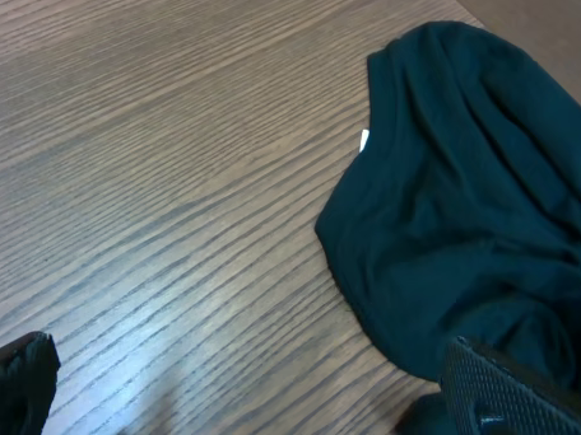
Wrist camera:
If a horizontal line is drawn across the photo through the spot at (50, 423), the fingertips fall above it.
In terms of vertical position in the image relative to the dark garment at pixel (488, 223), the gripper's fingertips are further down.
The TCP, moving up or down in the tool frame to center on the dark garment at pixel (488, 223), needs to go 5.5 cm down.
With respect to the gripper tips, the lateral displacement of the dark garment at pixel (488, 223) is 15.9 cm right.
